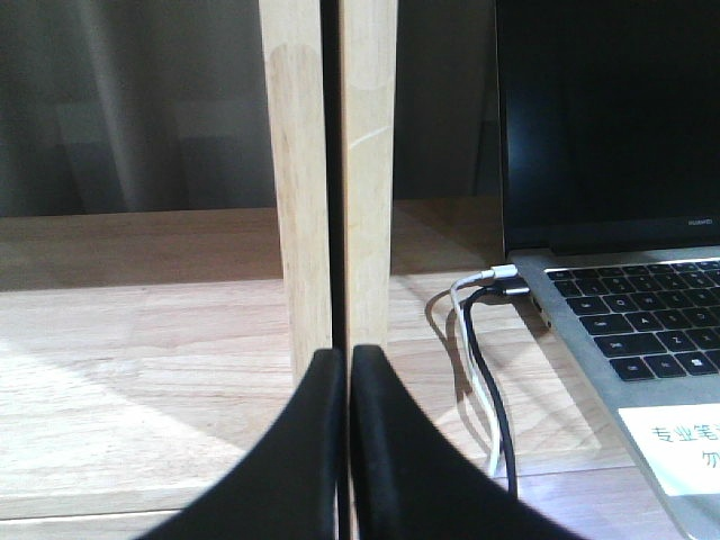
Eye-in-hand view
The spot at pixel 282,439 — depth (centimeters)?
=> 8.1 cm
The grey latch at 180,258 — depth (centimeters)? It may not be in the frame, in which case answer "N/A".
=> N/A
Find the laptop and give the pixel. It may not be in the frame, in which case answer "N/A".
=> 630,326
